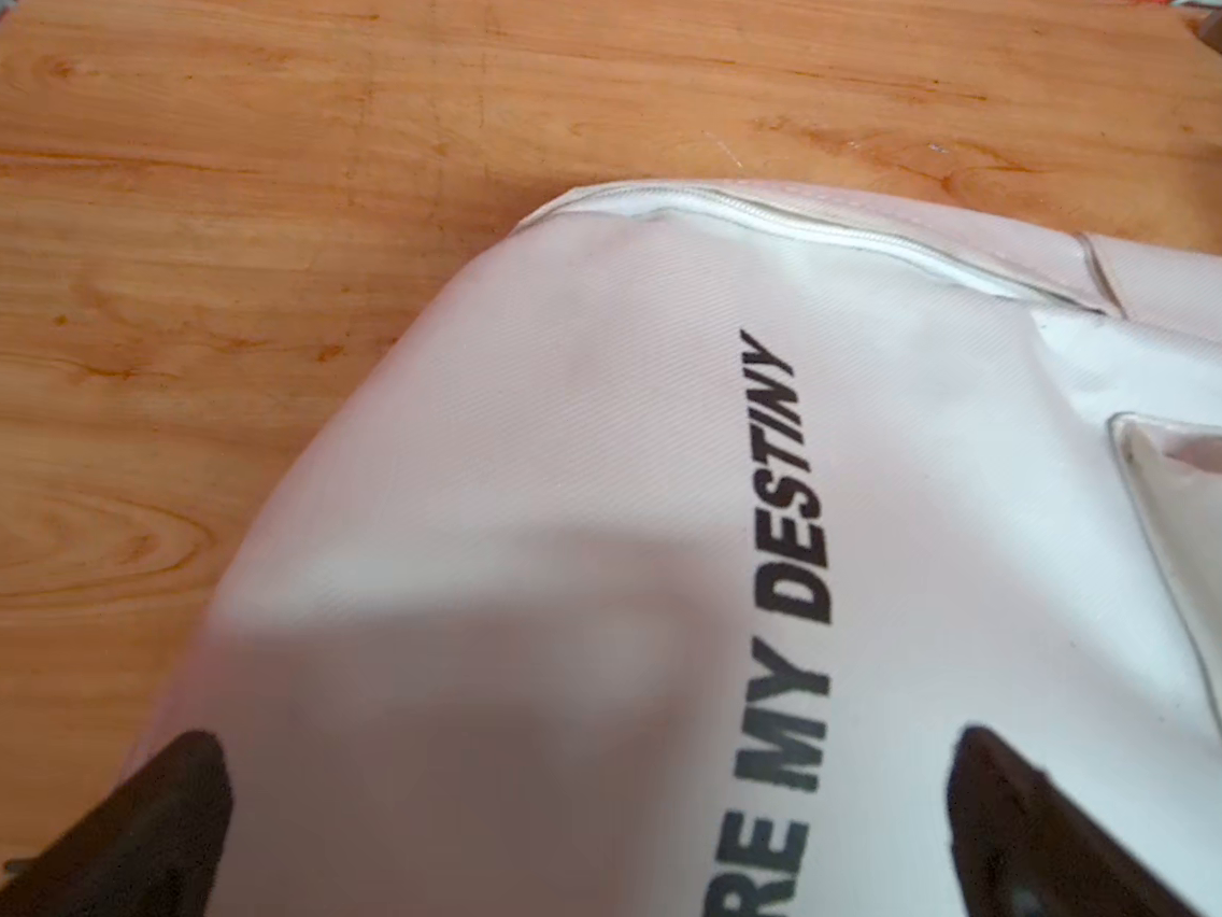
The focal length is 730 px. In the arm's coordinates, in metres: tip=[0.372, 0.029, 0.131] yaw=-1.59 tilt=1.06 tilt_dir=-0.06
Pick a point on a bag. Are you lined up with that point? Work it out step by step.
Bag: at (791, 479)
Going straight down, the gripper lands at: (543, 827)
Offset right in the image: about 0.056 m
Offset up in the image: about 0.062 m
Image right, in the arm's axes = (cos(yaw), sin(yaw)) = (cos(-1.59), sin(-1.59)) = (-0.019, -1.000)
Image up, in the arm's axes = (-sin(yaw), cos(yaw)) = (1.000, -0.019)
Move = offset right * image right + offset up * image up = 0.056 * (-0.019, -1.000) + 0.062 * (1.000, -0.019) = (0.061, -0.057) m
New position = tip + move = (0.372, 0.029) + (0.061, -0.057) = (0.433, -0.028) m
Distance to move = sqrt(0.061^2 + (-0.057)^2) = 0.083 m
Lined up (within 0.02 m)? 0.083 >= 0.02, so no
